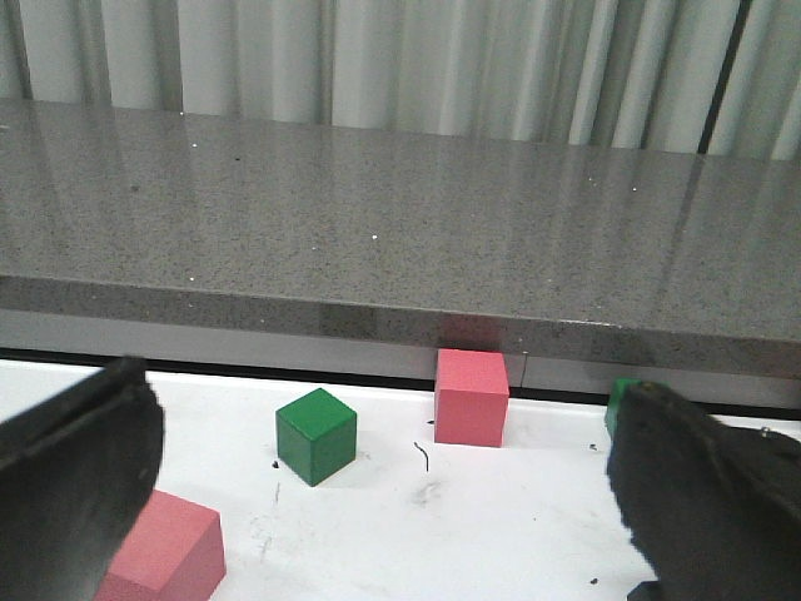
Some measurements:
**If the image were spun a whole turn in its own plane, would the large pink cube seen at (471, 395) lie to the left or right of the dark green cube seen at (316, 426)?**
right

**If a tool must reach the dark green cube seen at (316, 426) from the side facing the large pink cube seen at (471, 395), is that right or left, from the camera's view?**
right

